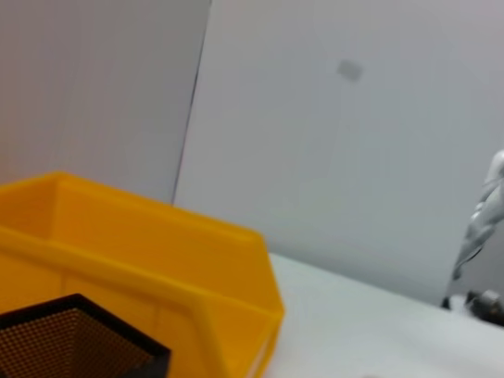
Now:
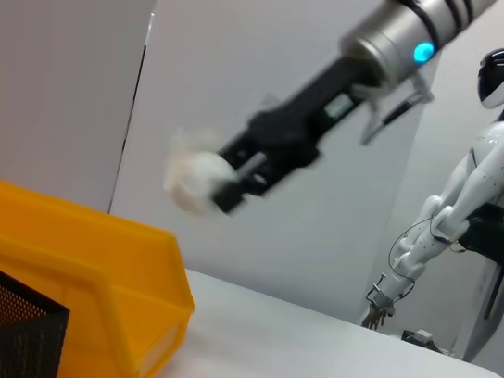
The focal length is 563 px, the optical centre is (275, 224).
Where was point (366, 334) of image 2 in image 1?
[458, 323]
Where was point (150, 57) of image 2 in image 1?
[215, 24]
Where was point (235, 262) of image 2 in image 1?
[310, 243]
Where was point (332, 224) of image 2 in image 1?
[416, 201]
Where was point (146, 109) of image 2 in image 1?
[212, 82]
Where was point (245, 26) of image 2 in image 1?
out of view
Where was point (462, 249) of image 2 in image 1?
out of view
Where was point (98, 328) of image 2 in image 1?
[196, 355]
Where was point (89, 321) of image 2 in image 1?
[185, 348]
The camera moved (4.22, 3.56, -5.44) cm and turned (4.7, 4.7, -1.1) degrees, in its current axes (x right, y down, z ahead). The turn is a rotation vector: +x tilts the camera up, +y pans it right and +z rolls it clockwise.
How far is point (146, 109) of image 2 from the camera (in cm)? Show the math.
In image 1: (212, 82)
Lens distortion: small
Corrected for the turn = (212, 82) rotated by (-4.7, -4.7, 1.1) degrees = (168, 127)
Parallax in x = 168 - 146 = 22 px
Pixels from centre = 168 - 275 = -107 px
Depth = (focal length * move right - pixels from centre * move ahead) / parallax = (563 * 4.22 - (-107) * (-5.44)) / 22 = (2375.86 - 582.08) / 22 = 1793.78 / 22 = 81.5 cm
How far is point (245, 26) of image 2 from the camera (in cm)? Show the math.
In image 1: out of view, so can't triangulate
Depth: about 79.2 cm
